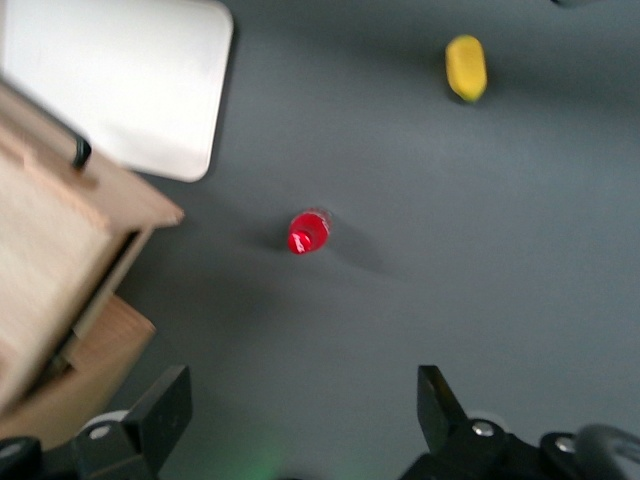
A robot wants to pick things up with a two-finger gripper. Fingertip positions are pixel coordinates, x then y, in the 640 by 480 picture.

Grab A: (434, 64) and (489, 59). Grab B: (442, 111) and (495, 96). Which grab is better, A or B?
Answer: A

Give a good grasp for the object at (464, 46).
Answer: [[435, 75], [489, 64]]

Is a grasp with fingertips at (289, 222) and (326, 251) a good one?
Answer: Yes

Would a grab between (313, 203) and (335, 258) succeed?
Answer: No

